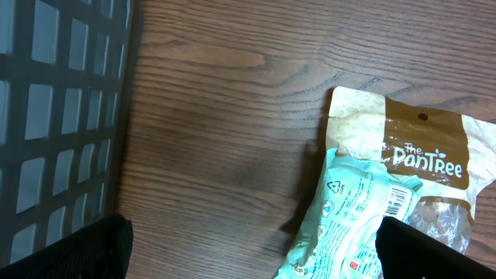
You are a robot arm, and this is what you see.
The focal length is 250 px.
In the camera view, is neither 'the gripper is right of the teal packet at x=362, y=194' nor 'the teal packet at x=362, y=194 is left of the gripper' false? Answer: no
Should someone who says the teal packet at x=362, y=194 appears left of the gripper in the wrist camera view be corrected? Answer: yes
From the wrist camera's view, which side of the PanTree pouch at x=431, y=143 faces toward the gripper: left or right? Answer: left
